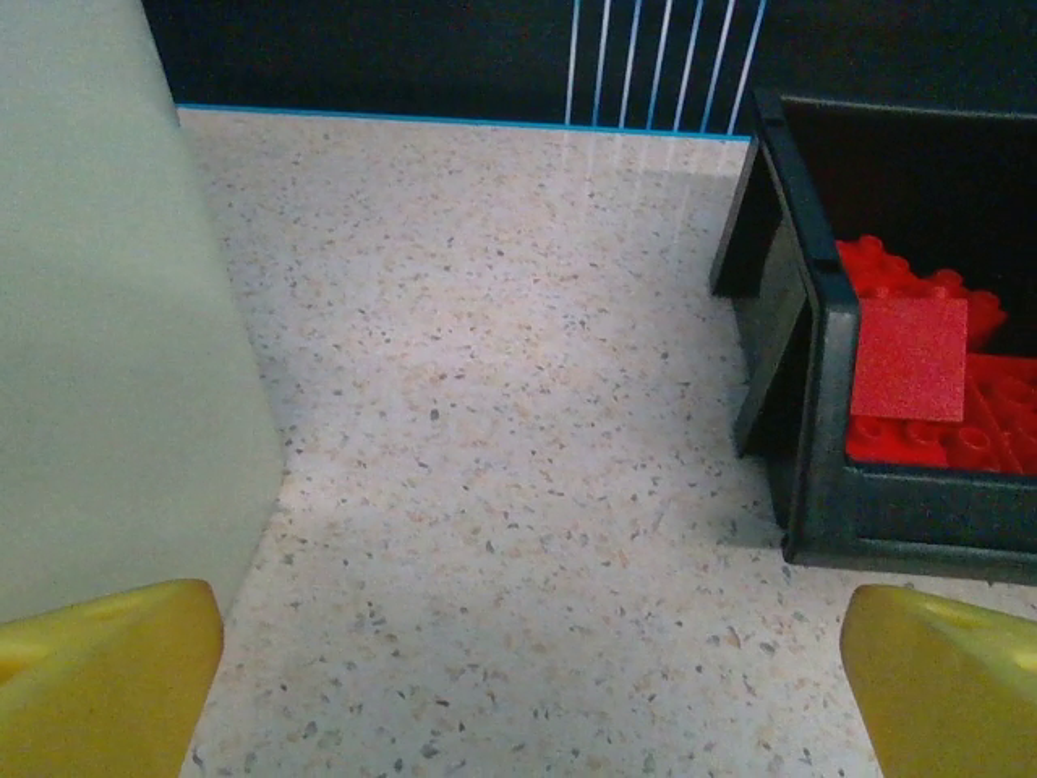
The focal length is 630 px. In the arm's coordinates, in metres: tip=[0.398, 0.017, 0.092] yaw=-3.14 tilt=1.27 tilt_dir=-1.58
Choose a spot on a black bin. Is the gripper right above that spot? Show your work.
Black bin: at (810, 407)
Where the gripper would land: (511, 775)
Error right in the picture ≈ 0.072 m
Error up in the picture ≈ 0.070 m
Picture right, in the arm's axes = (cos(yaw), sin(yaw)) = (cos(-3.14), sin(-3.14)) = (-1.000, -0.002)
Picture up, in the arm's axes = (-sin(yaw), cos(yaw)) = (0.002, -1.000)
Move = error right × picture right + error up × picture up = 0.072 × (-1.000, -0.002) + 0.070 × (0.002, -1.000) = (-0.072, -0.070) m
Target = tip + move = (0.398, 0.017) + (-0.072, -0.070) = (0.326, -0.053) m
Distance to move = √((-0.072)² + (-0.070)²) = 0.100 m
Lined up (within 0.02 m)? 0.100 ≥ 0.02, so no
